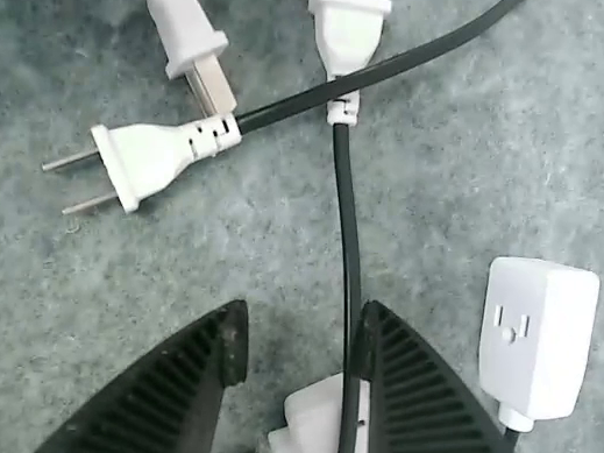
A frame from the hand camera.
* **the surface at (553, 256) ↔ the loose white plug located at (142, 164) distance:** 0.15 m
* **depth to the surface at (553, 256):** 0.20 m
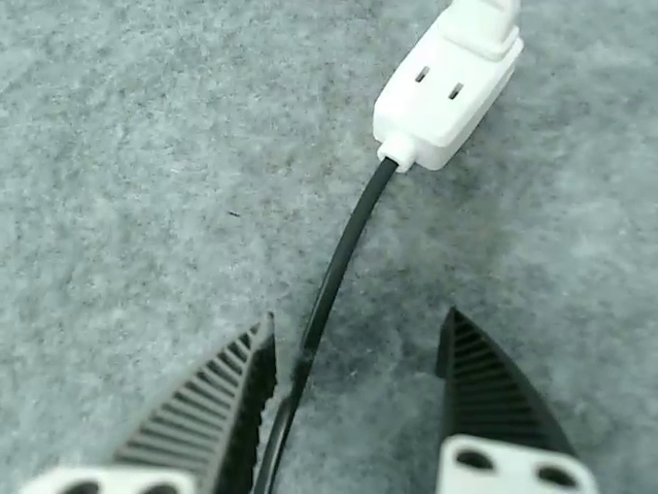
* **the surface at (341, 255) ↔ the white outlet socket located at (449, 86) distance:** 0.06 m
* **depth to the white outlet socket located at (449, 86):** 0.14 m
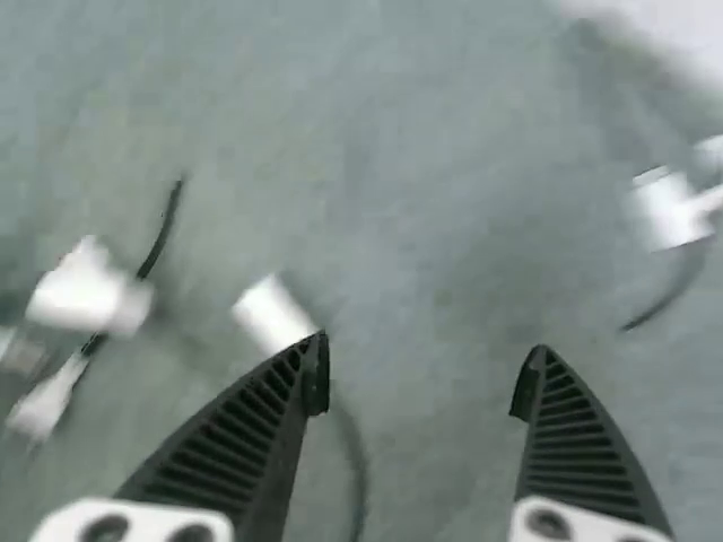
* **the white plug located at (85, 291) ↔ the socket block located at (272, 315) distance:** 0.09 m
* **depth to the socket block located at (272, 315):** 0.28 m
